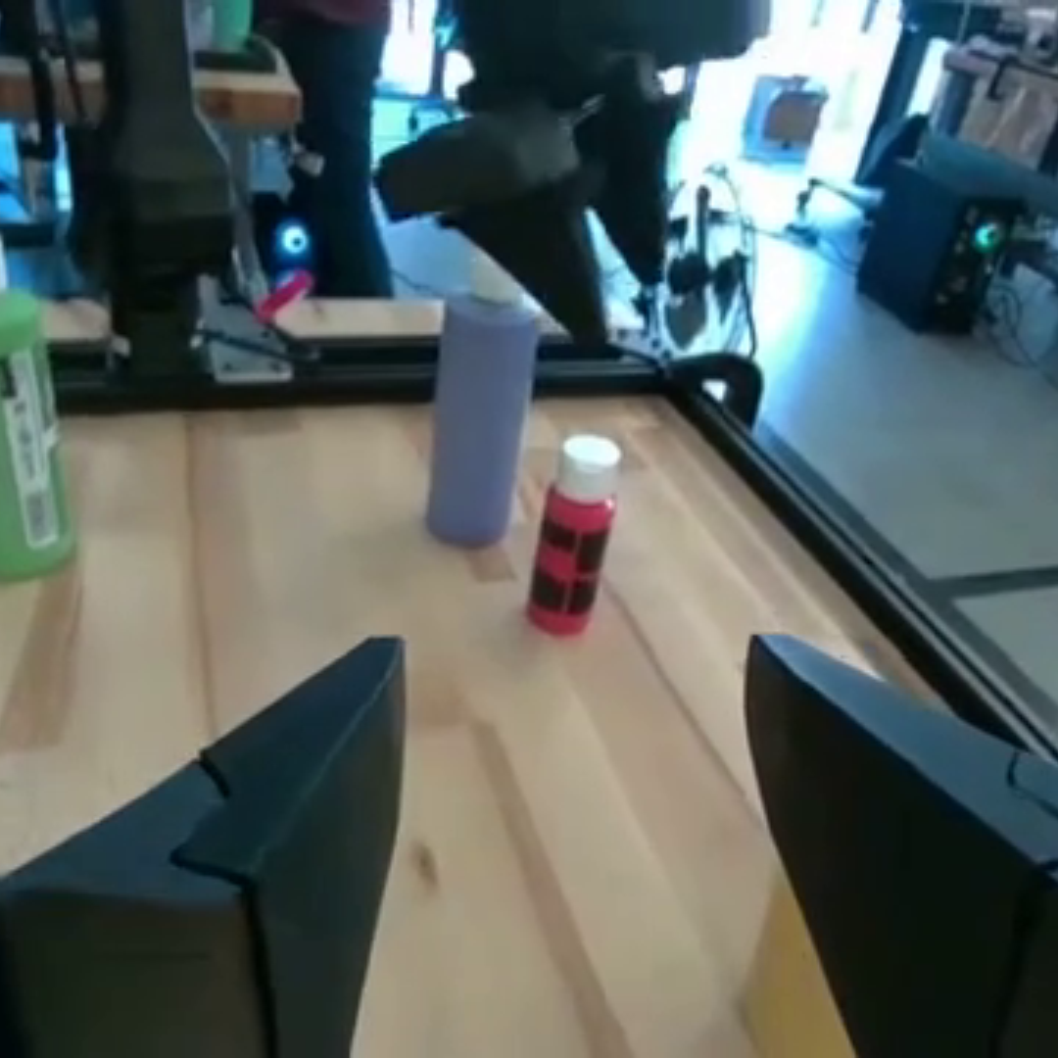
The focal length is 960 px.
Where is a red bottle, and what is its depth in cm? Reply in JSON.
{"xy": [580, 501], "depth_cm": 44.8}
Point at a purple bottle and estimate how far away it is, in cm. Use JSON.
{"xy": [489, 336], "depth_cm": 47.5}
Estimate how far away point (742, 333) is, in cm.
284.0
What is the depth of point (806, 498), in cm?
61.0
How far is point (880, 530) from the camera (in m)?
2.28
